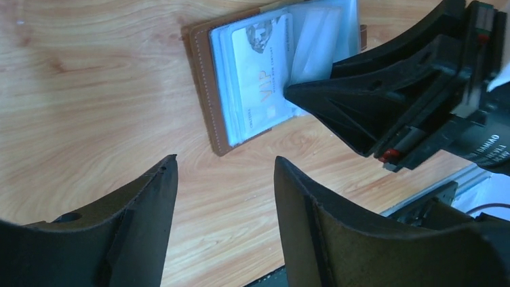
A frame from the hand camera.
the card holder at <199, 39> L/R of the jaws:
left
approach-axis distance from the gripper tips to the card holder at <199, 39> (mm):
85
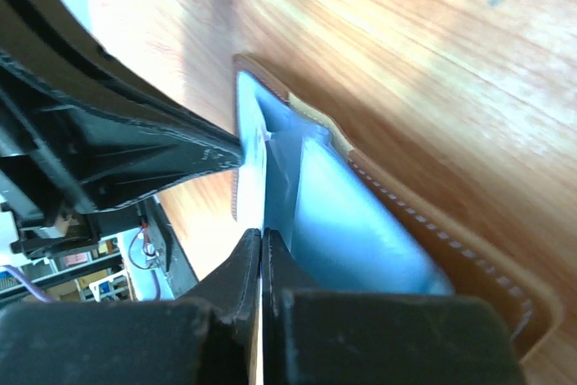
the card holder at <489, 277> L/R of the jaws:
right
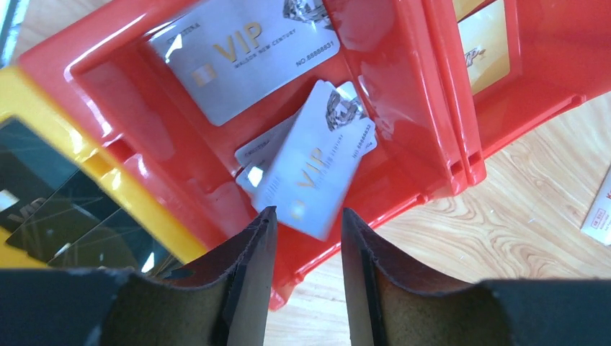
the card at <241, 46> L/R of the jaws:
left
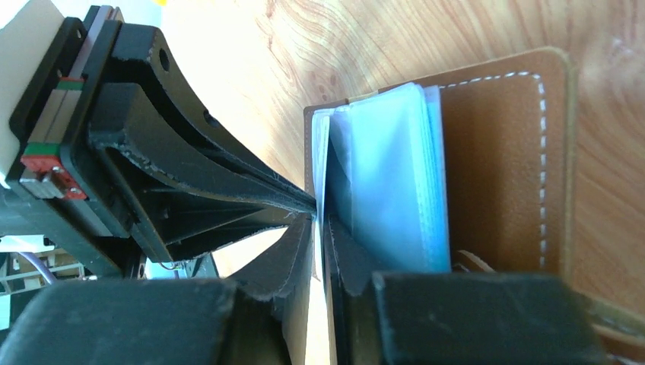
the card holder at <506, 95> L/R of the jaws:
right
